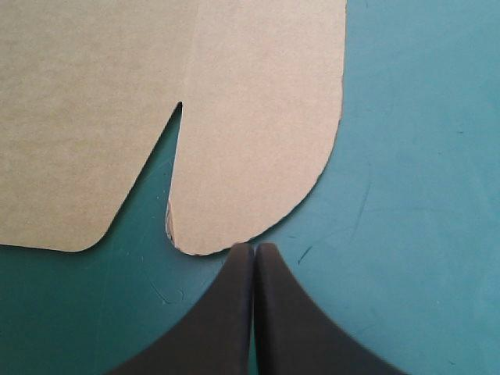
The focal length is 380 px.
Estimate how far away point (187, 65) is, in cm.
24.7
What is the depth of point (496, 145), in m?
0.218
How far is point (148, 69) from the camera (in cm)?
24.8
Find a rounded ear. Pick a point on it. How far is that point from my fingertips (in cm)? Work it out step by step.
Where the fingertips would meet: pixel (253, 270), depth: about 12.2 cm
Rounded ear: pixel (258, 156), depth: about 22.2 cm
Forward = object depth - fingertip depth = 22.2 - 12.2 = 10.0 cm
Right of the fingertips: about 0.4 cm
Down from the fingertips: about -4.0 cm
Total distance = sqrt(forward^2 + right^2 + down^2) = sqrt(10.0^2 + 0.4^2 + (-4.0)^2) = 10.8 cm
